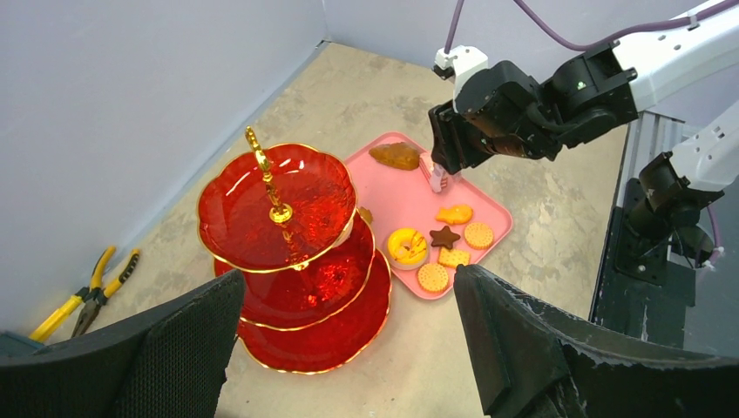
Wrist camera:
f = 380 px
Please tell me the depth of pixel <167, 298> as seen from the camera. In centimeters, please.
around 57.9 centimetres
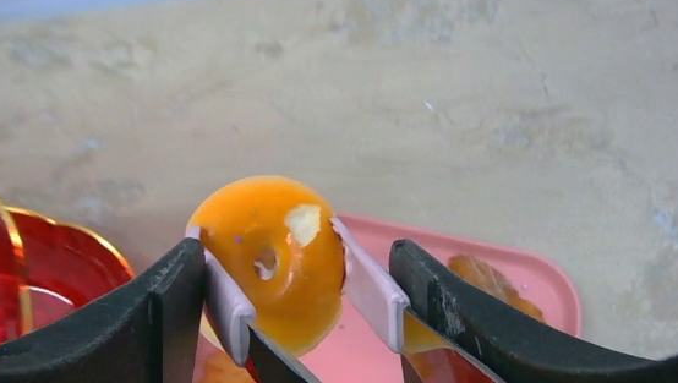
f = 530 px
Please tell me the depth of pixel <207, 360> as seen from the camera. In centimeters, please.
around 31.2 centimetres
